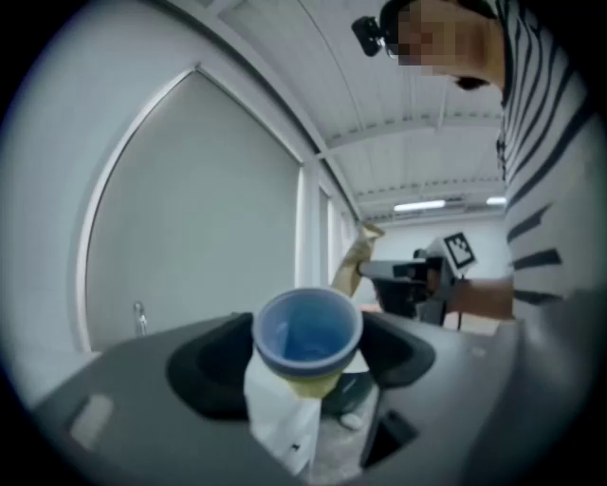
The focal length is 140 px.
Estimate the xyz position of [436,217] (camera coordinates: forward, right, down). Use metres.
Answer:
(3.491, 4.055, -0.779)

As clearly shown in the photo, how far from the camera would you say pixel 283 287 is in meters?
1.275

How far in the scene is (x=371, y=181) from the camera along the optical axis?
2.667 m

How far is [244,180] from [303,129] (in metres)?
1.130

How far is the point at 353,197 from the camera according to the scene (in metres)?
2.995

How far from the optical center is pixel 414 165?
2.028m

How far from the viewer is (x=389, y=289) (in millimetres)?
192

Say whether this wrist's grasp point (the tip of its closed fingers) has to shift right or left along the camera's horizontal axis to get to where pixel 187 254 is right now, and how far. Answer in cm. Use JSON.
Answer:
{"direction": "left", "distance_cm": 60.7}

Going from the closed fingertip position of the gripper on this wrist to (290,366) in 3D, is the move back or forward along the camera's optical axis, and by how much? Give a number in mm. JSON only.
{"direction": "back", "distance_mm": 57}

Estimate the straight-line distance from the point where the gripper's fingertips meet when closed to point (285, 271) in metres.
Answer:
1.270

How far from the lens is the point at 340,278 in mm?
220

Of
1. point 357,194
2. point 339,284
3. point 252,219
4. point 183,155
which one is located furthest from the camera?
point 357,194

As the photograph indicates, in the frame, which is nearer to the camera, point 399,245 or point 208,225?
point 208,225

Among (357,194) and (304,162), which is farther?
(357,194)

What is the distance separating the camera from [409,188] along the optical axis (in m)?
2.749

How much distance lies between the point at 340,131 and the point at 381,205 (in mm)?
2675

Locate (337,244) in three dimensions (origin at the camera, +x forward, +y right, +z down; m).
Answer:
(2.667, 0.589, 0.030)

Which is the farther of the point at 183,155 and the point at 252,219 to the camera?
the point at 252,219

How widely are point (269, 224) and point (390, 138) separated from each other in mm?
1805

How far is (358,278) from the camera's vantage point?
0.712 feet

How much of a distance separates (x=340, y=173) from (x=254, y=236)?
6.035 feet

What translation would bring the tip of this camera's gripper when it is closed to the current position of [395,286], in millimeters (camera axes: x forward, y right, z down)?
(75, 122, 10)

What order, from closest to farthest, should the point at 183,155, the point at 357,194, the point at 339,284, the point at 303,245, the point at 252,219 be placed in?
the point at 339,284
the point at 183,155
the point at 252,219
the point at 303,245
the point at 357,194

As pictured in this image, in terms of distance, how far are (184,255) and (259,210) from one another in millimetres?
648

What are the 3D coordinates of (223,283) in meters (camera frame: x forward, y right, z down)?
(0.768, -0.494, 0.242)

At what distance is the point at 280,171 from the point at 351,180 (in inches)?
72.38

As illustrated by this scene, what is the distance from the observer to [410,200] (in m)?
3.014
